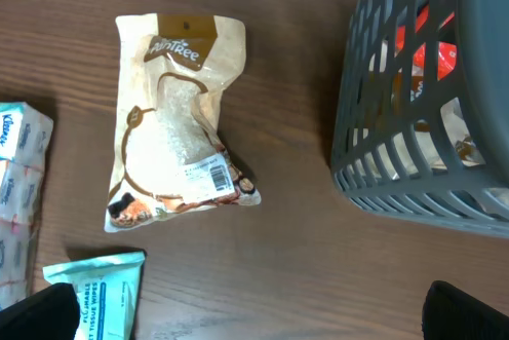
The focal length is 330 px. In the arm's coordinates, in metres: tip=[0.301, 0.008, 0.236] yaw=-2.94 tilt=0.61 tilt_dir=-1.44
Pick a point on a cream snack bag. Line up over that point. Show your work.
Cream snack bag: pixel (177, 176)
Where the gripper would land: (220, 255)
Error right in the picture ≈ -0.043 m
Error up in the picture ≈ 0.076 m
Picture right, in the arm's axes = (cos(yaw), sin(yaw)) = (cos(-2.94), sin(-2.94)) = (-0.980, -0.200)
Picture up, in the arm's axes = (-sin(yaw), cos(yaw)) = (0.200, -0.980)
Move = error right * picture right + error up * picture up = -0.043 * (-0.980, -0.200) + 0.076 * (0.200, -0.980) = (0.057, -0.066) m
Target = tip + move = (0.301, 0.008) + (0.057, -0.066) = (0.358, -0.058) m
Distance to move = sqrt(0.057^2 + (-0.066)^2) = 0.087 m
Lined up to begin with (within 0.02 m)? 0.087 >= 0.02, so no
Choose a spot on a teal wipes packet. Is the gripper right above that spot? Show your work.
Teal wipes packet: pixel (104, 276)
Where the gripper would land: (220, 255)
Error right in the picture ≈ -0.105 m
Error up in the picture ≈ -0.018 m
Picture right, in the arm's axes = (cos(yaw), sin(yaw)) = (cos(-2.94), sin(-2.94)) = (-0.980, -0.200)
Picture up, in the arm's axes = (-sin(yaw), cos(yaw)) = (0.200, -0.980)
Move = error right * picture right + error up * picture up = -0.105 * (-0.980, -0.200) + (-0.018) * (0.200, -0.980) = (0.099, 0.039) m
Target = tip + move = (0.301, 0.008) + (0.099, 0.039) = (0.400, 0.047) m
Distance to move = sqrt(0.099^2 + 0.039^2) = 0.106 m
Lined up (within 0.02 m)? 0.106 >= 0.02, so no
